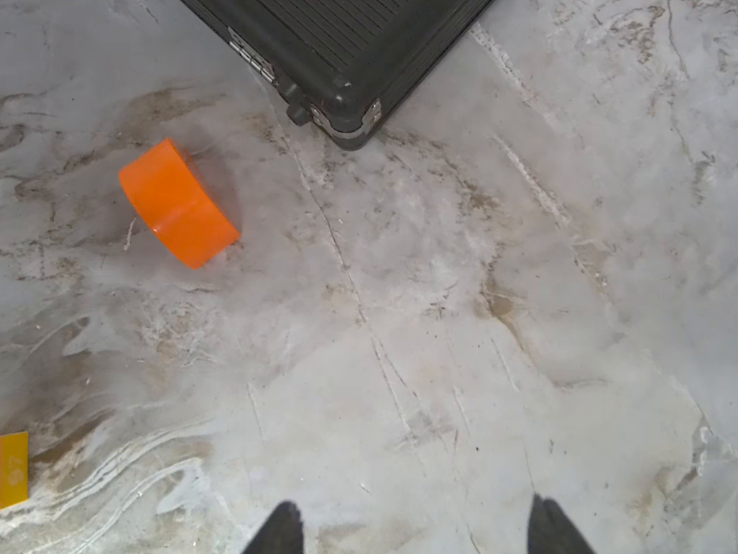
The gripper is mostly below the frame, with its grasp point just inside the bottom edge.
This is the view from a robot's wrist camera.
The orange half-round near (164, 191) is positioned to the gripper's left.
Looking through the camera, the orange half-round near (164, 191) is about 24.6 cm away.
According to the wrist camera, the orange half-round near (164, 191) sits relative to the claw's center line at 0.3 cm up.
